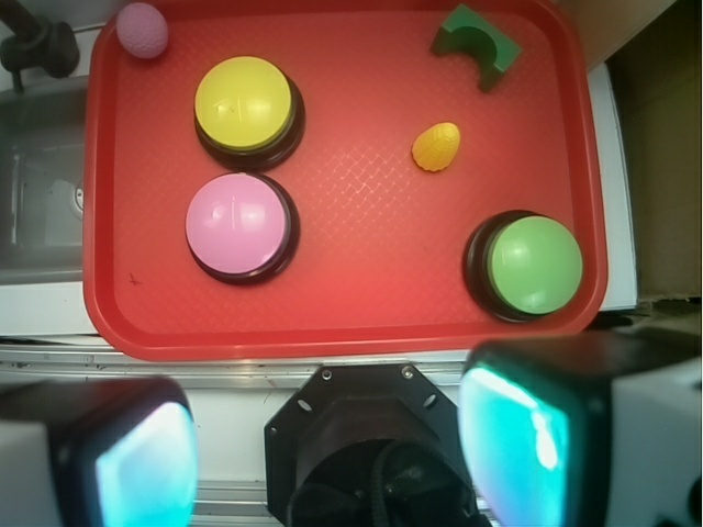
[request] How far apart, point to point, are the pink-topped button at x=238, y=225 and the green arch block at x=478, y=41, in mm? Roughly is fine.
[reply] 238 mm
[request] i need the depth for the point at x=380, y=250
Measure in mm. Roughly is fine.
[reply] 287 mm
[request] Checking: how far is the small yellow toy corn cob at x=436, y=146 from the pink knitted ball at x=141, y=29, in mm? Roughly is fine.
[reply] 247 mm
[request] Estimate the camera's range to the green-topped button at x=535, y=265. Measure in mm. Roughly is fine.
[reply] 252 mm
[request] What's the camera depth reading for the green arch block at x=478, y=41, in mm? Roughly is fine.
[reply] 277 mm
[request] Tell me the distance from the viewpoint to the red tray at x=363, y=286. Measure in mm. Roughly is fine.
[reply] 286 mm
